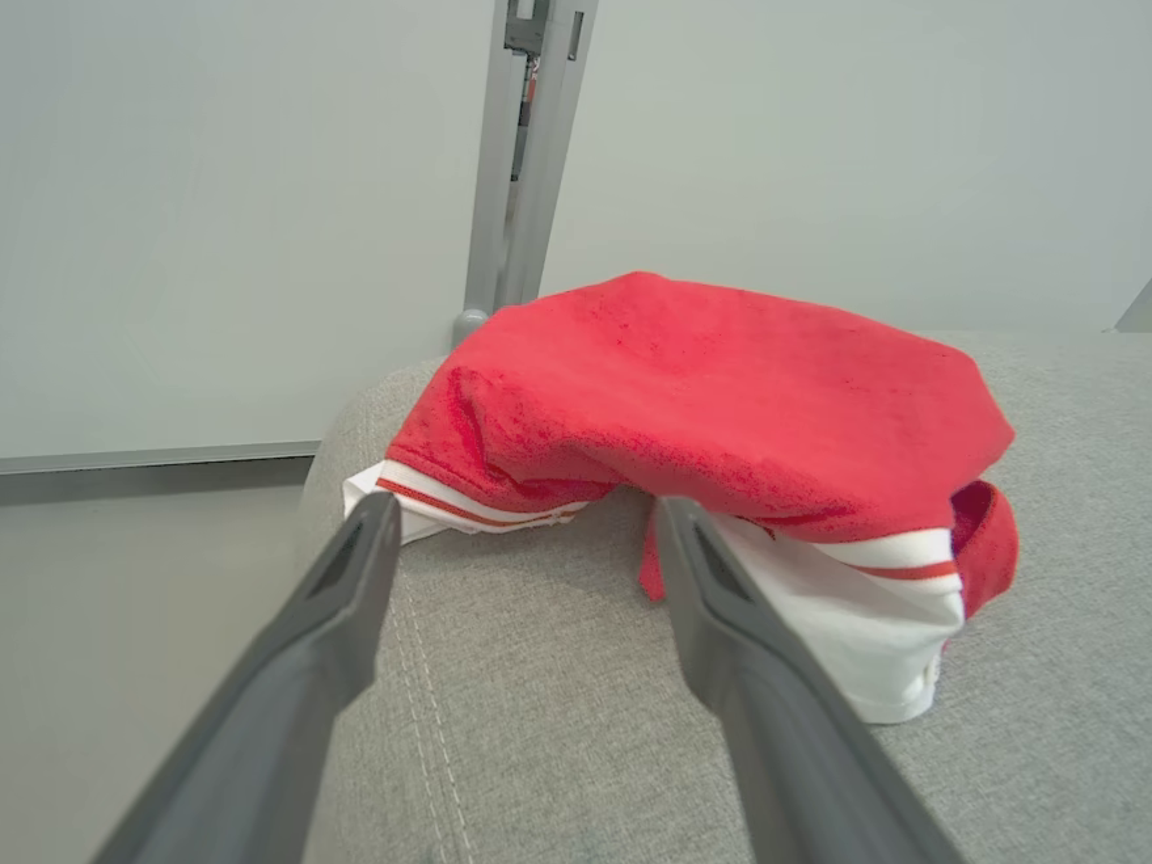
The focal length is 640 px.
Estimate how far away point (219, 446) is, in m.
0.666
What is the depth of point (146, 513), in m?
0.698
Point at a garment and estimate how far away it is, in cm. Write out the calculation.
Location: (756, 403)
Endpoints: (451, 355), (1012, 574)
Span in the image = √((1012 - 451)² + (574 - 355)²) = 602 px
Actual span ≈ 20.9 cm
Distance from the camera = focal length × actual span / span in the image = 640 × 20.9 / 602 = 22.2 cm
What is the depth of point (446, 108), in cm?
52.6
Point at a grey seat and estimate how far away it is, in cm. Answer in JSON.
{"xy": [1117, 757], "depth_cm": 19.5}
